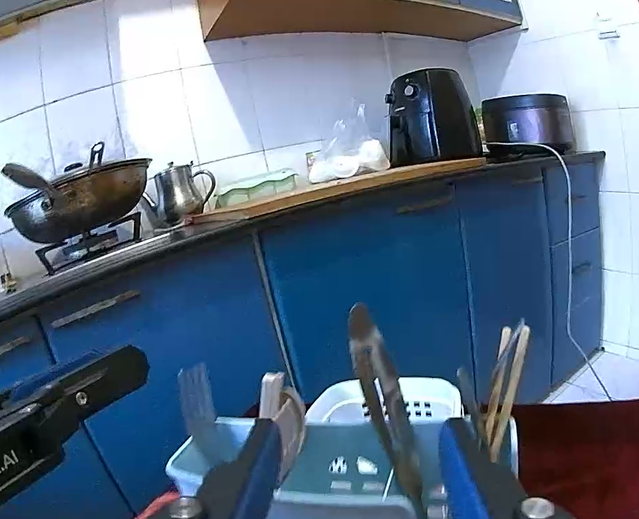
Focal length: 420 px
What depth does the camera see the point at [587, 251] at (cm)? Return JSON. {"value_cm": 123.7}
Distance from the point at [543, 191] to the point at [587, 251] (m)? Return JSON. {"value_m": 0.356}
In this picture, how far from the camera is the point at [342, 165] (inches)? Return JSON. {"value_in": 42.1}
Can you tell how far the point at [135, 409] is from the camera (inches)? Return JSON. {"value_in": 24.2}
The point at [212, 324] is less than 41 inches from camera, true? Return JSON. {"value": true}
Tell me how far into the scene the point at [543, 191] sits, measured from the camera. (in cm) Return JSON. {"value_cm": 107.8}
